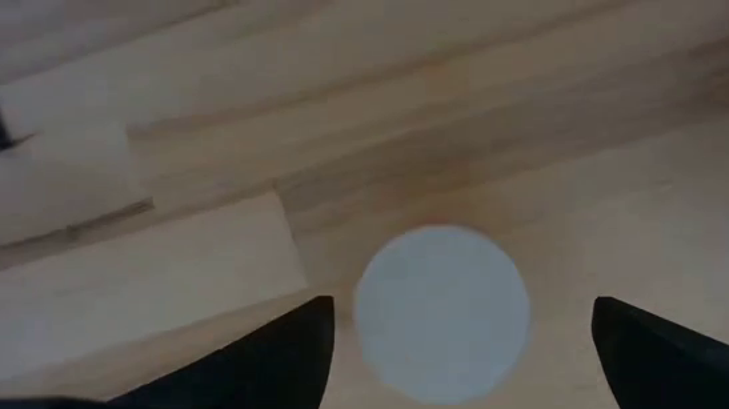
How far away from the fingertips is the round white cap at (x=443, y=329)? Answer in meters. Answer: About 0.007 meters.
